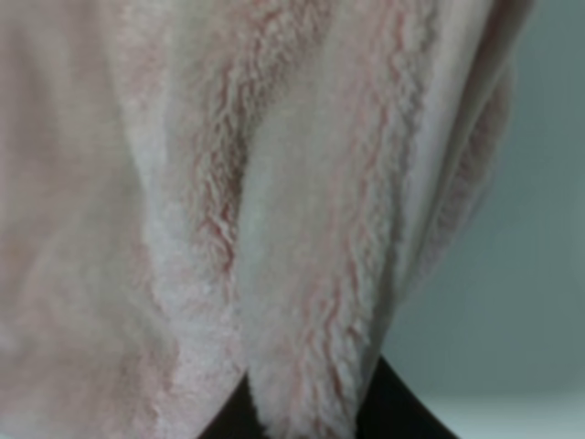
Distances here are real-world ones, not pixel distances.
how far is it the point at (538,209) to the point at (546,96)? The 3D distance between the point at (538,209) and the point at (546,96) comes to 38 mm.
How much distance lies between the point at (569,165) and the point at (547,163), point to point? Straight-line distance, the point at (569,165) to the point at (547,163): 7 mm.
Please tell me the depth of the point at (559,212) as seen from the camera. The range from the camera to the point at (559,212) is 194 mm.
